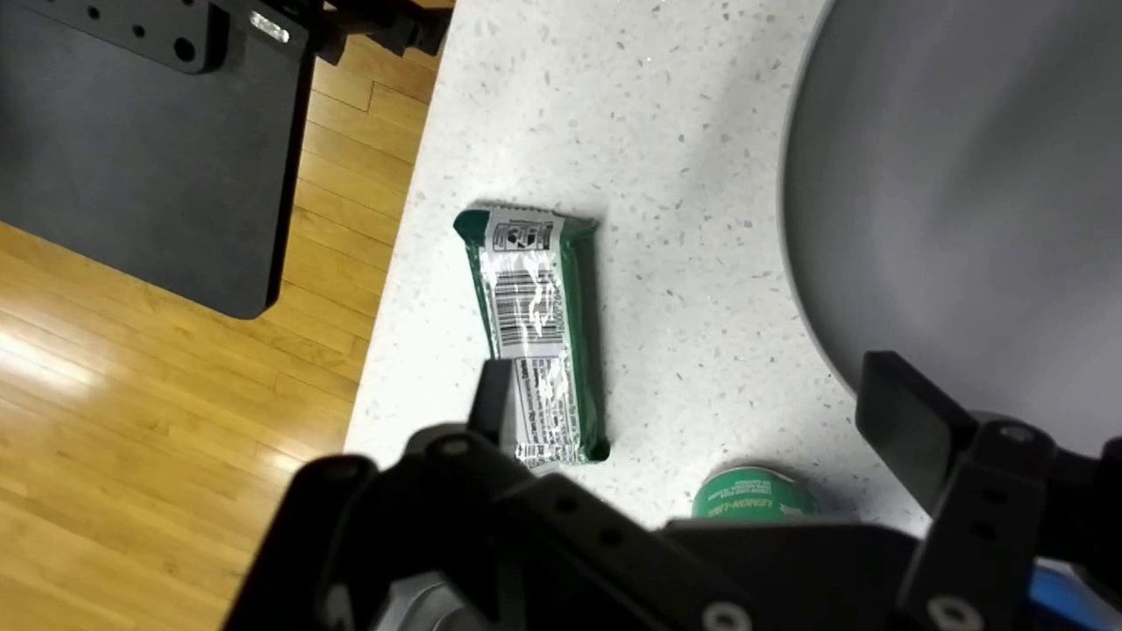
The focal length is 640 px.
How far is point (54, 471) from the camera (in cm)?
166.4
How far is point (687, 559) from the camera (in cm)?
8.0
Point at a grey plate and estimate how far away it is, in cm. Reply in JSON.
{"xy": [952, 163], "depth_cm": 22.2}
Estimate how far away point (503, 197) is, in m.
0.26
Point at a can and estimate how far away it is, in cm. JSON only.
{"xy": [749, 493], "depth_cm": 27.1}
